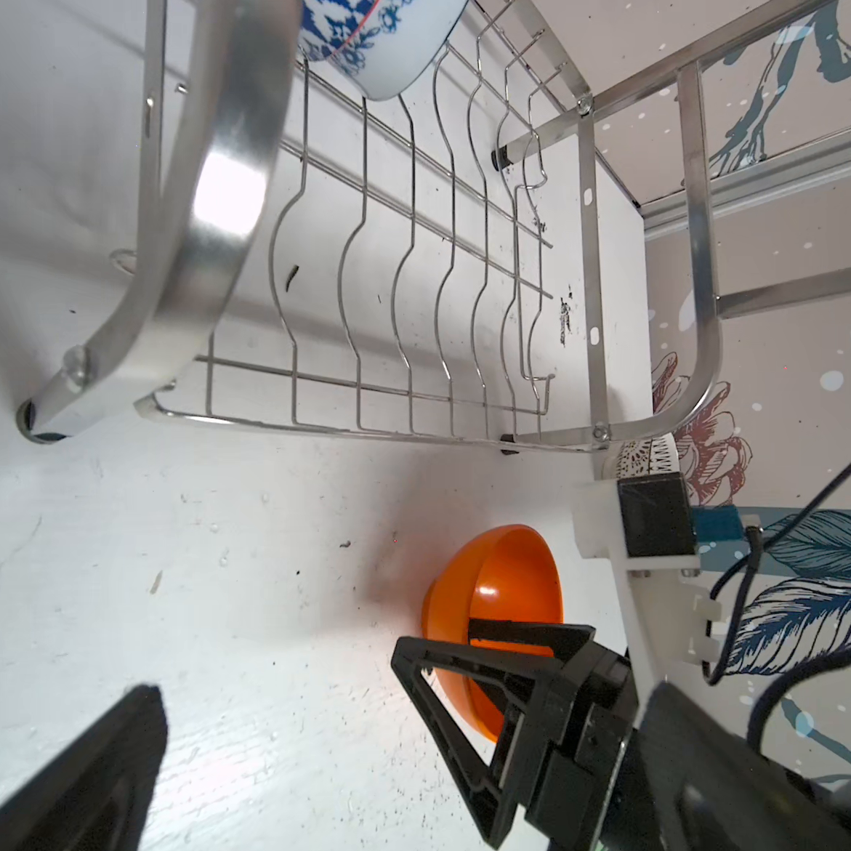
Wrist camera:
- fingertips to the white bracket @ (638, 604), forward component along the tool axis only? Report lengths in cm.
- 8.7 centimetres.
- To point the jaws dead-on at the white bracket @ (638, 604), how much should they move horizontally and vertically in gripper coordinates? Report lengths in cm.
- Right 10.0 centimetres, down 6.4 centimetres.
